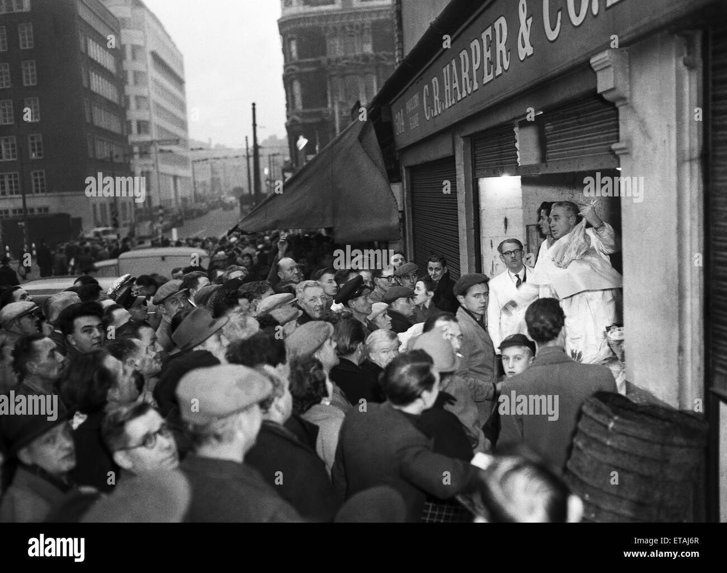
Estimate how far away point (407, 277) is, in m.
8.539
